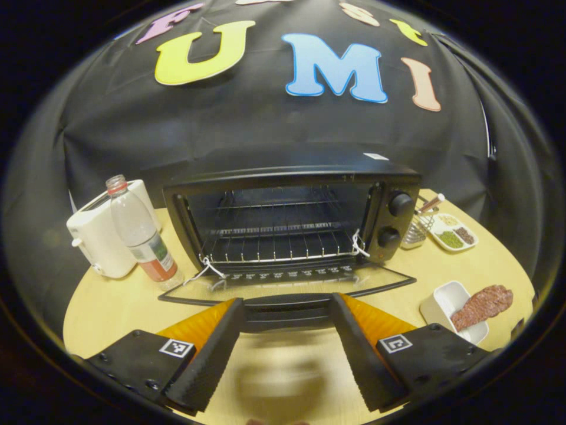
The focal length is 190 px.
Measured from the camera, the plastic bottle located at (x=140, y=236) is 21.4 cm away.
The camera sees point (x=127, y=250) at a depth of 30.2 cm.
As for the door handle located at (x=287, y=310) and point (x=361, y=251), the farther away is point (x=361, y=251).
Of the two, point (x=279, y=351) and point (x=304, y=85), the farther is point (x=304, y=85).
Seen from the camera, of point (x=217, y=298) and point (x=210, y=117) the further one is point (x=210, y=117).
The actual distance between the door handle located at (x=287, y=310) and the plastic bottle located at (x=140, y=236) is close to 23.1 cm.
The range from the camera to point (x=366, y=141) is 52.9 cm.
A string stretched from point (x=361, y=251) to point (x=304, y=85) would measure 51.4 cm.
